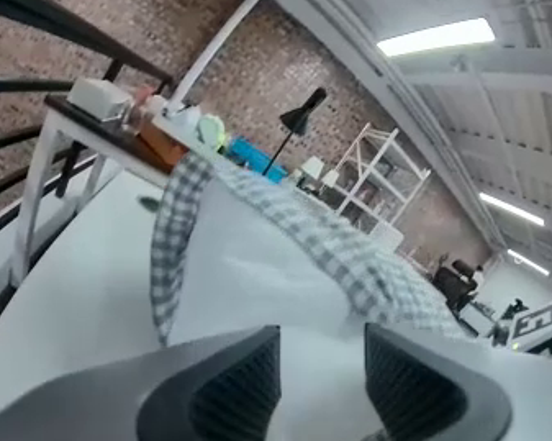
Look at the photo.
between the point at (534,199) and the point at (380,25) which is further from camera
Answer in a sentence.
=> Between the point at (534,199) and the point at (380,25), the greater distance from the camera belongs to the point at (534,199).
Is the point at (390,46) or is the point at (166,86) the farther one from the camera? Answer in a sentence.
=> For the point at (390,46) versus the point at (166,86), the deeper object is the point at (166,86).
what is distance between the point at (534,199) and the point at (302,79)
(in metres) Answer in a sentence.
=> In the real scene, the point at (534,199) and the point at (302,79) are separated by 4.29 meters, point to point.
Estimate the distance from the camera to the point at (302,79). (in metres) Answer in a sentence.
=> Judging by eye, the point at (302,79) is 2.72 meters from the camera.
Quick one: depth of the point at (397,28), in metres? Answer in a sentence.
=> Seen from the camera, the point at (397,28) lies at a depth of 2.13 meters.
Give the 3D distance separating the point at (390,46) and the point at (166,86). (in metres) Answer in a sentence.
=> The real-world distance between the point at (390,46) and the point at (166,86) is approximately 2.32 meters.
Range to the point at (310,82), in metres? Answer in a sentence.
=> The point at (310,82) is at a depth of 2.76 meters.
